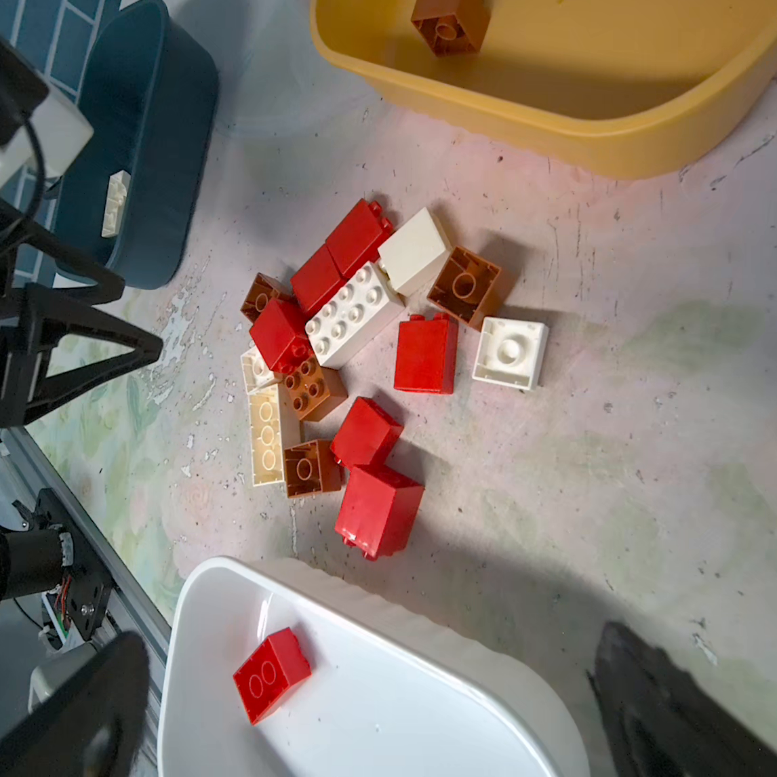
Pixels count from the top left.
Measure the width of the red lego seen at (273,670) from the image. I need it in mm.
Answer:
32 millimetres.
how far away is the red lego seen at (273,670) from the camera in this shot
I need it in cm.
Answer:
29.5 centimetres.
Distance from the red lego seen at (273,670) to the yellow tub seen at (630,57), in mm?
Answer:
382 millimetres.
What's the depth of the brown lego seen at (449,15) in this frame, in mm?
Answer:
259 millimetres.
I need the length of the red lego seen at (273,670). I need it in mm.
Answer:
53 millimetres.
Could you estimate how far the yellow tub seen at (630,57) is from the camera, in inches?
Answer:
9.0 inches.
